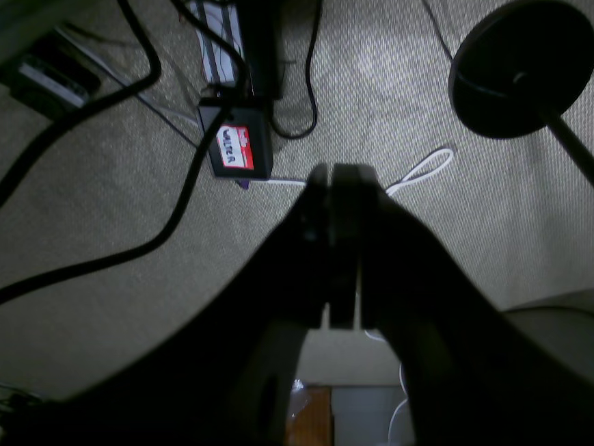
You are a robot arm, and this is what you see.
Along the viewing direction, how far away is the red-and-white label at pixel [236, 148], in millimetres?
623 mm.
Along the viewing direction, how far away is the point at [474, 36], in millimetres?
511 mm.
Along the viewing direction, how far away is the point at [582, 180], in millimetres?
670 mm.
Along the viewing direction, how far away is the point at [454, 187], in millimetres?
710 mm.
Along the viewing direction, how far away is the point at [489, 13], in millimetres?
494 mm.
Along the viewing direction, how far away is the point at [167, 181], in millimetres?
761 mm.
